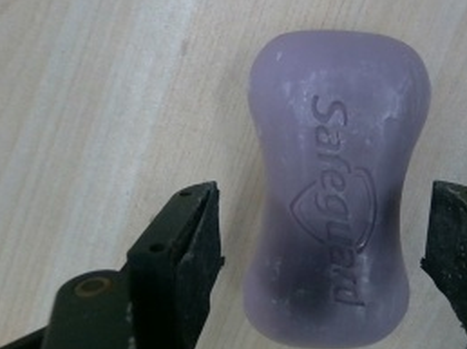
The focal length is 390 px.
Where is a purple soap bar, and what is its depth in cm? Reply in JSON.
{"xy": [339, 82], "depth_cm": 9.8}
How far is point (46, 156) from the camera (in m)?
0.13
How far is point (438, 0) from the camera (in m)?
0.12
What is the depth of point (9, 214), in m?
0.13
